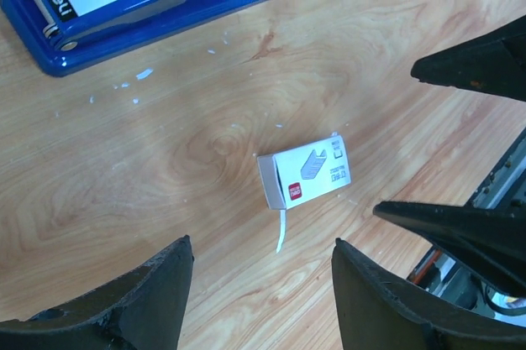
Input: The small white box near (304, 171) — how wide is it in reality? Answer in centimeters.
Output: Approx. 2.9 centimeters
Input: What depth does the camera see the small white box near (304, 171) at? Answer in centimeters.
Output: Approx. 19.9 centimeters
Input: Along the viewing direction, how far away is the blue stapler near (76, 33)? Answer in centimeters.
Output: Approx. 11.6 centimeters
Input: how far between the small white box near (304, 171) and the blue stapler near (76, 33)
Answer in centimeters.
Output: Approx. 12.2 centimeters
